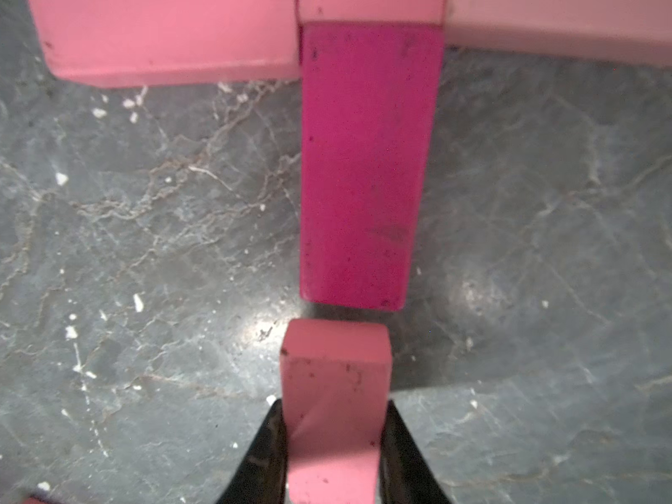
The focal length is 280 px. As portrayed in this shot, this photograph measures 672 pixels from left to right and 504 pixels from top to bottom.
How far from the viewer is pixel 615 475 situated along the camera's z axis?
10.4 centimetres

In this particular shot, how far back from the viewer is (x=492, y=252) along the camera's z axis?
0.08 meters

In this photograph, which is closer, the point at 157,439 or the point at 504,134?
the point at 504,134

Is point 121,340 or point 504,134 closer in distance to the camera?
point 504,134

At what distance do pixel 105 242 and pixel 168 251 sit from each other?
0.02 m

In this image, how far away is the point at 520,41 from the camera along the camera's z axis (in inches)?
2.32

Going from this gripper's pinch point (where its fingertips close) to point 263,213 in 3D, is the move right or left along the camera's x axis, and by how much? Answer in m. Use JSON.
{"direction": "left", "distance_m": 0.023}

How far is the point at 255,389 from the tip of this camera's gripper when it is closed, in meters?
0.04

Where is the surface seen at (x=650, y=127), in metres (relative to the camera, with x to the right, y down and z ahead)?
(0.076, -0.028, 0.068)

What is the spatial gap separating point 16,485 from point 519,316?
0.27 m

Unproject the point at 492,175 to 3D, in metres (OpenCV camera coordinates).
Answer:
(0.042, -0.019, 0.076)

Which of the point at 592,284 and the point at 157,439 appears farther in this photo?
the point at 157,439

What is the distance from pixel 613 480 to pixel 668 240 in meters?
0.09

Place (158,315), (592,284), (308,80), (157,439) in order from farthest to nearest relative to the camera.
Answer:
(157,439)
(158,315)
(592,284)
(308,80)

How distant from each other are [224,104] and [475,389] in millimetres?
117

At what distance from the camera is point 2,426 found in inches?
5.64

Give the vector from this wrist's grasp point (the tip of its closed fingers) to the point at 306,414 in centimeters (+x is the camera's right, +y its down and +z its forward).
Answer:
(-0.9, -0.8, -1.4)

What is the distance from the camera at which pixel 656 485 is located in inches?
4.08

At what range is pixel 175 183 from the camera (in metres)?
0.09

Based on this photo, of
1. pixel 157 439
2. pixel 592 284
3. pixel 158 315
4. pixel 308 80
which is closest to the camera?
pixel 308 80

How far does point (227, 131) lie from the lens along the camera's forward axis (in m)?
0.08

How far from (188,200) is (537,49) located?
9.8 cm

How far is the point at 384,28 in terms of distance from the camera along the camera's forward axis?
0.183ft

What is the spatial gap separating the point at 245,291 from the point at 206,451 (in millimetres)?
83

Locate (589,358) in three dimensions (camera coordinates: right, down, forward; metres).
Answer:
(0.081, 0.032, 0.090)

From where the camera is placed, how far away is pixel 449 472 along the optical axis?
0.11 meters

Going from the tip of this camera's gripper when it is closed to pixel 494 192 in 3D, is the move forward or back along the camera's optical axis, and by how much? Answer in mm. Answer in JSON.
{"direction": "back", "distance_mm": 18}
